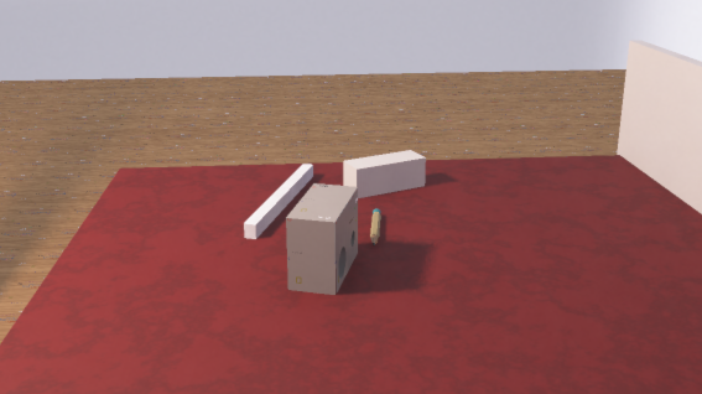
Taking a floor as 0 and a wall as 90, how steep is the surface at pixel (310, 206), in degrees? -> 0°
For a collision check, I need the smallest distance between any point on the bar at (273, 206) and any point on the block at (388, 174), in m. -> 0.060m
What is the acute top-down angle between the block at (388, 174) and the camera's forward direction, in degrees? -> 63°
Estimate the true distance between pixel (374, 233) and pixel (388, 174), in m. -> 0.170m
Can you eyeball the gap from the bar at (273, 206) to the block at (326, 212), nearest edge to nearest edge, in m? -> 0.079m
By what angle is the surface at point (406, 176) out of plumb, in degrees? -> 0°
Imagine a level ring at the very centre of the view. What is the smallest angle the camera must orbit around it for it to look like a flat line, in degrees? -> 21°
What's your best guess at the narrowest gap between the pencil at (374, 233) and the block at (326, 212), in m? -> 0.020m
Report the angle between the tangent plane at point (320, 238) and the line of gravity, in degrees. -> 0°
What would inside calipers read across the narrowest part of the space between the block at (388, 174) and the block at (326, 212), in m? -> 0.173m
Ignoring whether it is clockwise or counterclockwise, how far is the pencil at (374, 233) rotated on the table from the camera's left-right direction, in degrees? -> 86°
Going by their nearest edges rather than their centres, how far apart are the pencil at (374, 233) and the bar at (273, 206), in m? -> 0.124m
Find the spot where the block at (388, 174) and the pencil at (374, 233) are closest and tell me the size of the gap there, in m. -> 0.068m
